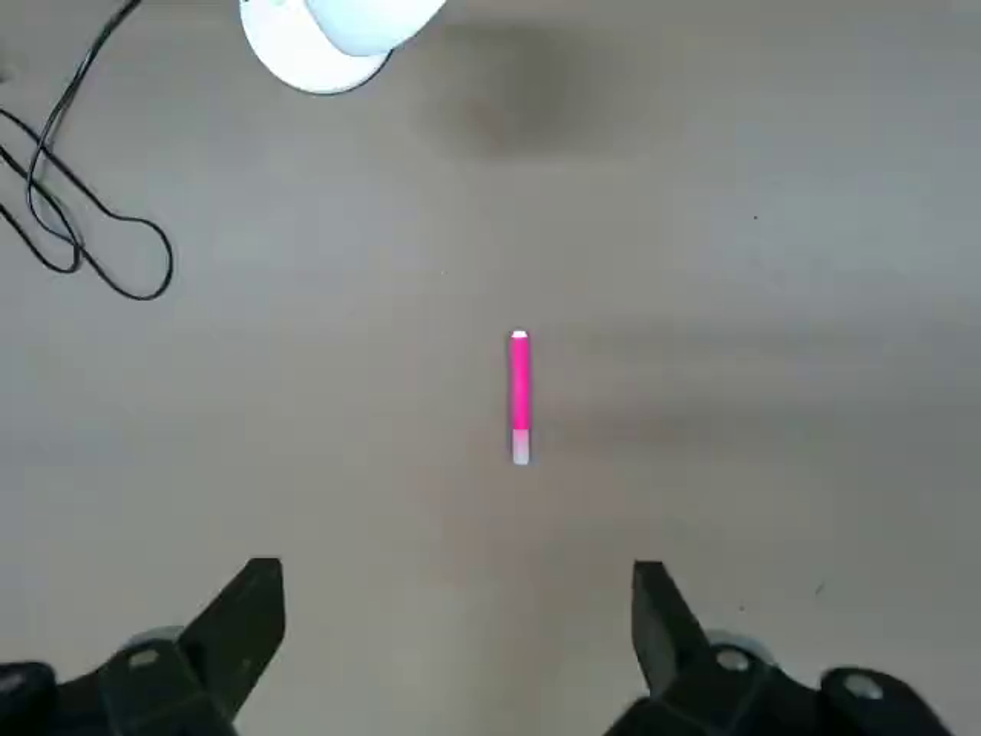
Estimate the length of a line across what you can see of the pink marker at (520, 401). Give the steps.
Physical size: about 13.4 cm
Edges: (520, 330), (520, 465)
Apparent size = 465 - 330 = 135 px
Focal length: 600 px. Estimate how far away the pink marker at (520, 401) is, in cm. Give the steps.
Distance from the camera = focal length * physical size / apparent size = 600 * 13.4 / 135 = 59.6 cm
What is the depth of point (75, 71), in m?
0.537
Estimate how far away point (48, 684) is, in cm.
9.4
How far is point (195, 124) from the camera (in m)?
0.546
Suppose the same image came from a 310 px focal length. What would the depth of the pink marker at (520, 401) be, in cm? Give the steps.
Distance from the camera = focal length * physical size / apparent size = 310 * 13.4 / 135 = 30.8 cm
